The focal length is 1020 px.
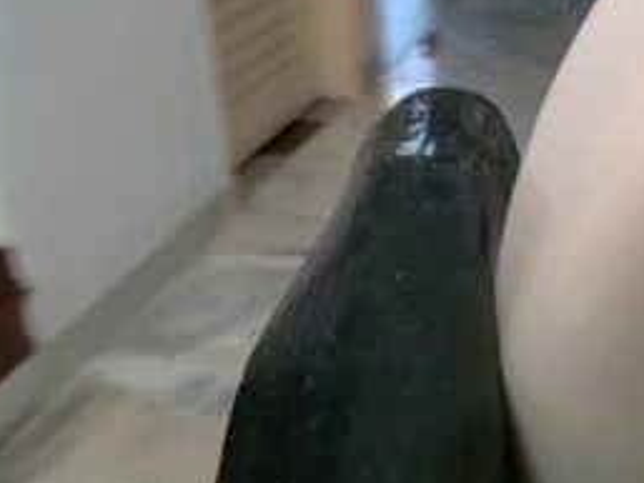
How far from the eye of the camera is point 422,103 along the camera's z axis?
9.4cm

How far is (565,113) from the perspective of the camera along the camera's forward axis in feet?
0.193

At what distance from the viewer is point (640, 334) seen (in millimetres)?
55

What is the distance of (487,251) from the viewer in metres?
0.068

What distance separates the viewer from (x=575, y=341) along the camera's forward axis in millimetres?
57

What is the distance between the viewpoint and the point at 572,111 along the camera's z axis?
58mm
